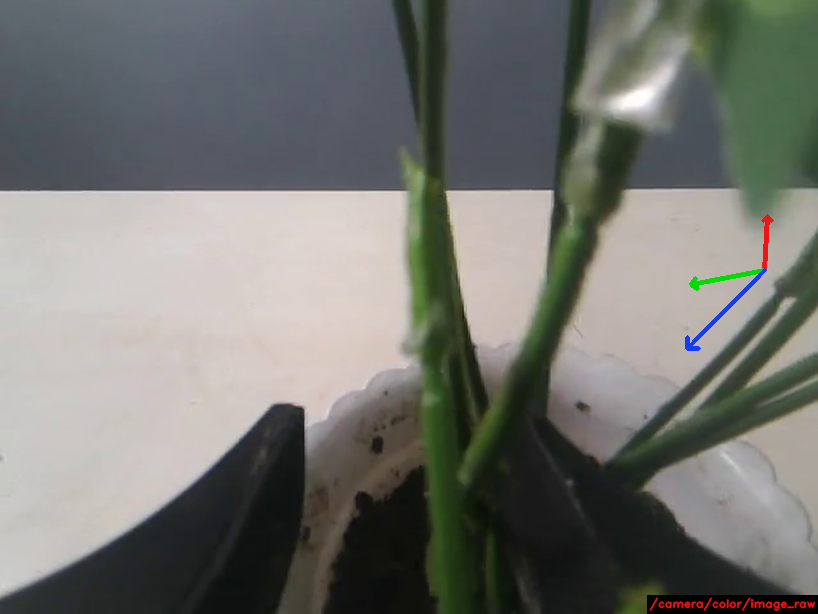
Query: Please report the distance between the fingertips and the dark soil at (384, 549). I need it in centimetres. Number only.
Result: 7.0
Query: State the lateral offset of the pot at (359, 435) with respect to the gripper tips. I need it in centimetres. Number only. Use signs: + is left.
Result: 1.3
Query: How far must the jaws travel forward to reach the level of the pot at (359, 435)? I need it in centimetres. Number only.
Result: 5.6
